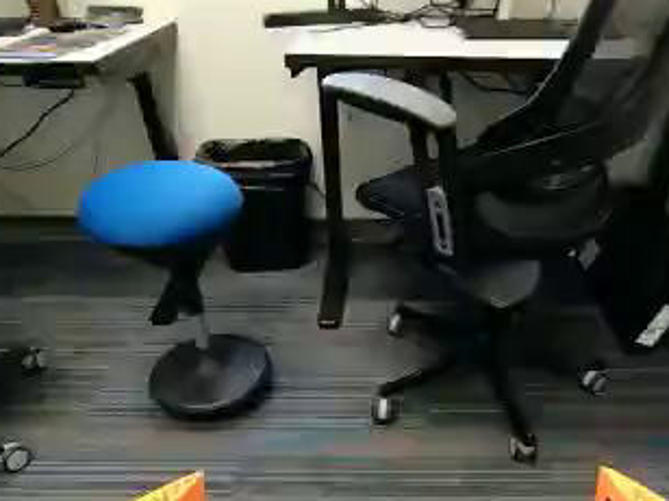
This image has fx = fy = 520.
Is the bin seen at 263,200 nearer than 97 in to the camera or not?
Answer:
Yes
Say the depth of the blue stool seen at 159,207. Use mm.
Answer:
1093 mm
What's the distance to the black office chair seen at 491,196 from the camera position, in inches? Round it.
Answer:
41 in
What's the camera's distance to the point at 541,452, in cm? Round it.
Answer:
117 cm
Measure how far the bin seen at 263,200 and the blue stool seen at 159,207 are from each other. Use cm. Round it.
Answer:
80 cm
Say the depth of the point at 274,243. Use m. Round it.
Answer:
1.96 m
